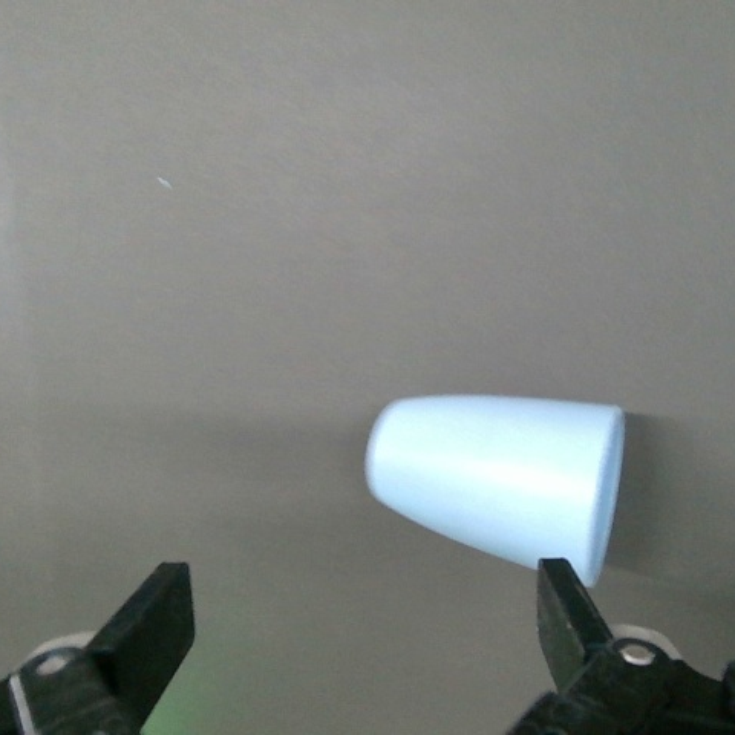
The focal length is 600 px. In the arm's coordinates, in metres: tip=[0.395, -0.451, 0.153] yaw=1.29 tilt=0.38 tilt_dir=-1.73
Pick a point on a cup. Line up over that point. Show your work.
Cup: pixel (499, 489)
Where the gripper would land: (463, 491)
Gap right in the picture ≈ 0.017 m
Gap up in the picture ≈ 0.004 m
Picture right, in the arm's axes = (cos(yaw), sin(yaw)) = (cos(1.29), sin(1.29)) = (0.277, 0.961)
Picture up, in the arm's axes = (-sin(yaw), cos(yaw)) = (-0.961, 0.277)
Move = gap right * picture right + gap up * picture up = 0.017 * (0.277, 0.961) + 0.004 * (-0.961, 0.277) = (0.001, 0.017) m
Goal = tip + move = (0.395, -0.451) + (0.001, 0.017) = (0.396, -0.434) m
Distance to move = sqrt(0.001^2 + 0.017^2) = 0.017 m
Lined up to begin with (within 0.02 m)? 0.017 < 0.02, so yes
